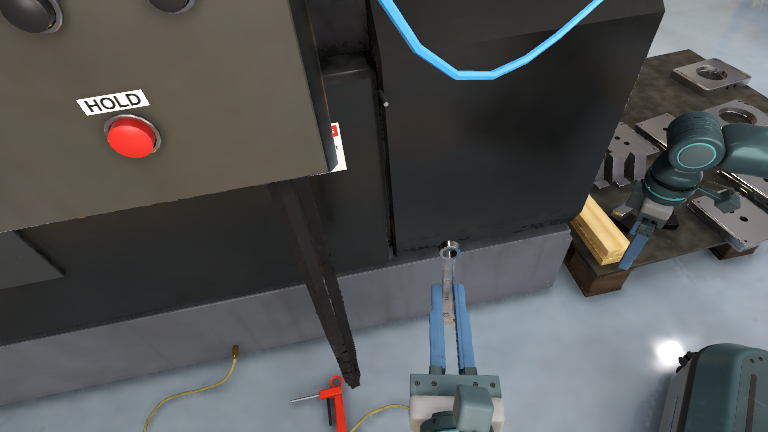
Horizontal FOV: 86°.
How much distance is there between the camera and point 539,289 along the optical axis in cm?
130.7

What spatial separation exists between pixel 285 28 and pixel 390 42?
16.89 inches

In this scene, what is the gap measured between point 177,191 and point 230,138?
0.072 meters

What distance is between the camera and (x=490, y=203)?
0.970 m

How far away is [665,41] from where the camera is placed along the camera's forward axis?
2319mm

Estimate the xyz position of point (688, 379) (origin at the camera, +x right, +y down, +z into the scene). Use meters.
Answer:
(0.696, 0.374, 0.944)

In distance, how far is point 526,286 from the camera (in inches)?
50.24

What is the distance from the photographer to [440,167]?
855mm

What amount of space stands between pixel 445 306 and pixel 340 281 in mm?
605

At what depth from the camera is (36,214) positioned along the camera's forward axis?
13.12 inches

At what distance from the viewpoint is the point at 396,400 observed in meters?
1.131

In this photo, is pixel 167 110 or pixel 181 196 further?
pixel 181 196

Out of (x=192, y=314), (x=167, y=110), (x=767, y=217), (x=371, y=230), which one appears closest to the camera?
(x=167, y=110)

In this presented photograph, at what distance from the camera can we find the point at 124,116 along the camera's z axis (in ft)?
0.932

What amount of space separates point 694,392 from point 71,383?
1596mm

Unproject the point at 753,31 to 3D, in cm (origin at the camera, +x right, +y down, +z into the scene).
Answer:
(207.9, -103.8, 232.2)

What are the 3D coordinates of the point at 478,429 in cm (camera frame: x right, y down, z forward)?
(6.6, 15.0, 28.9)

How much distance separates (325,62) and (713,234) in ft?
4.167

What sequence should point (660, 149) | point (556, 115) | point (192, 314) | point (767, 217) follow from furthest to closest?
point (660, 149) > point (767, 217) > point (192, 314) > point (556, 115)

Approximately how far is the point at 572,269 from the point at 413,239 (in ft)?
2.117

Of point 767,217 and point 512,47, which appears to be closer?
point 512,47

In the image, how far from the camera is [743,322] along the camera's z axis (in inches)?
47.50

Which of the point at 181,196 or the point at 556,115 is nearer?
the point at 181,196
